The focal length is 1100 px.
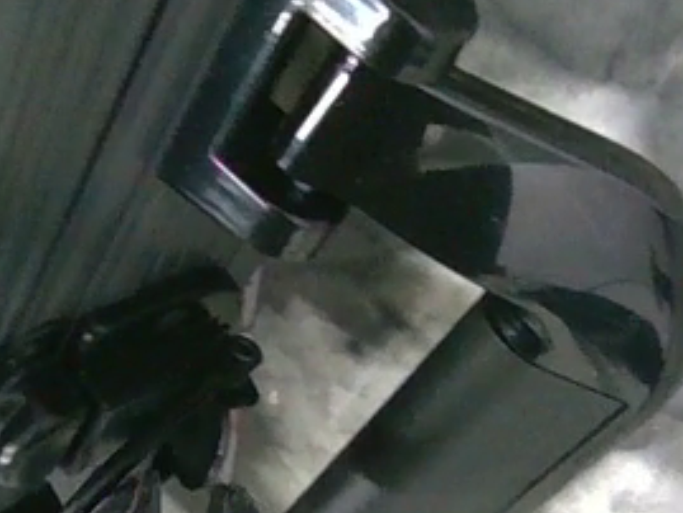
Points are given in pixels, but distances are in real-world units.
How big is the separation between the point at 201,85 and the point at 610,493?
3.36 inches

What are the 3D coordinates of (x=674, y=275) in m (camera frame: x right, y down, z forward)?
(0.037, 0.002, 0.130)

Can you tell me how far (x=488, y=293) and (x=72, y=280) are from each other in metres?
0.05

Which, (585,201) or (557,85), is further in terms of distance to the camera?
(557,85)

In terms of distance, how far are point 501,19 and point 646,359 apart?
0.05m

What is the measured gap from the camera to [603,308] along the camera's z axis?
131 mm

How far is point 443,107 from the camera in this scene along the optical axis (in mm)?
117

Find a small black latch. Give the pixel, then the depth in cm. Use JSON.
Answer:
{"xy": [102, 382], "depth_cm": 14.7}

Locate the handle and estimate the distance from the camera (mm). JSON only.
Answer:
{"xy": [572, 341], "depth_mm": 134}

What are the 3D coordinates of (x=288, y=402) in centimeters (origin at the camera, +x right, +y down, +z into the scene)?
(-1.0, 2.6, 19.8)

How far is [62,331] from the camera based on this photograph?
143 mm

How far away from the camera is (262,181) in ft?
0.41

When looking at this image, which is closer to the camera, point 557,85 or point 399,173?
point 399,173

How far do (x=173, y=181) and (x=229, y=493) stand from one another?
0.126 feet

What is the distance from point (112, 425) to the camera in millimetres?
149

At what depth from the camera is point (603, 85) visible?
0.15m

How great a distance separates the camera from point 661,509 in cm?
15.6

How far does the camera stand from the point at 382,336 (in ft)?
0.59
